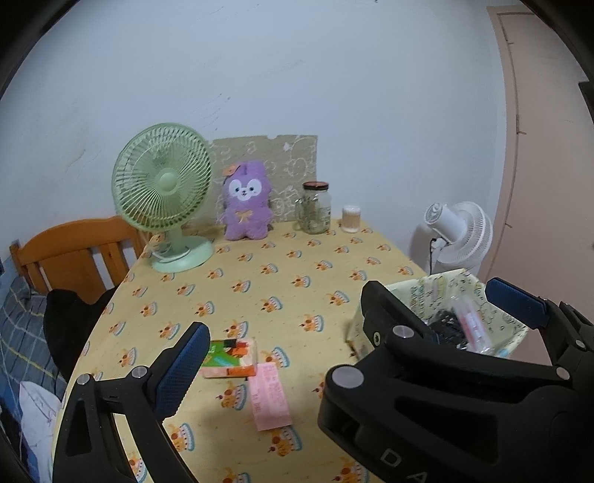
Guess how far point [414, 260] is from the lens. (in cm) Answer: 95.9cm
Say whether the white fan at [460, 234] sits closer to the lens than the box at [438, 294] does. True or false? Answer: False
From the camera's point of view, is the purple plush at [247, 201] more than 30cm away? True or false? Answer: True
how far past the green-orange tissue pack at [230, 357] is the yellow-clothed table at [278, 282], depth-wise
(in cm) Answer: 19.1cm
